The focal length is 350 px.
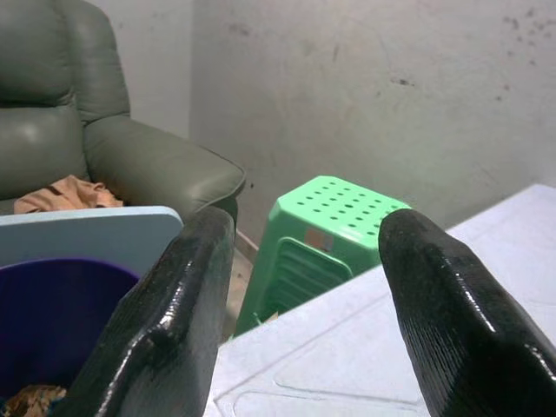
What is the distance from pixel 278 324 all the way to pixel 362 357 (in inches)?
2.17

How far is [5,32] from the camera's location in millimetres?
849

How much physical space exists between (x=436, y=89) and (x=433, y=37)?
0.114 m

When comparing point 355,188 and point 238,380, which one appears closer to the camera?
point 238,380

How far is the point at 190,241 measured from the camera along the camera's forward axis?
7.4 cm

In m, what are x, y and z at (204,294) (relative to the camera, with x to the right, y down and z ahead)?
(-0.014, 0.017, 0.066)

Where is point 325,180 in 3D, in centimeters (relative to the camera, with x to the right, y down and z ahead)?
(11.9, -5.8, 85.4)

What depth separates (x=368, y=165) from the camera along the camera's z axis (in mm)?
929

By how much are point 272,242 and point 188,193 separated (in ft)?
0.756

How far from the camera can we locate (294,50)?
3.408 feet

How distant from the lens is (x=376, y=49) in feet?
2.823

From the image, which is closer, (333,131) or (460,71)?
(460,71)

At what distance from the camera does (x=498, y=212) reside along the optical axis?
1.585 feet

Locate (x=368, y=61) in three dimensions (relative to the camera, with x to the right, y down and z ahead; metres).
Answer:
(0.234, -0.362, 0.878)

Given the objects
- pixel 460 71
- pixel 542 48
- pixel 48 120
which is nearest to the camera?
pixel 542 48

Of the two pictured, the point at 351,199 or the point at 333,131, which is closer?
the point at 351,199

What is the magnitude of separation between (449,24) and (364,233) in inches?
20.06

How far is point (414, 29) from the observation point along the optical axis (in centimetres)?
80.4

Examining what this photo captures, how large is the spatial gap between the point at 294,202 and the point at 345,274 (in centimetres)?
18.2

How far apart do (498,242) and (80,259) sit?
1.768 feet

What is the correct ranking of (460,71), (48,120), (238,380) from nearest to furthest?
(238,380), (460,71), (48,120)

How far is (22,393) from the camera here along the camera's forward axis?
1.688 ft

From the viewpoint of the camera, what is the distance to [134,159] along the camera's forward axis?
900 mm
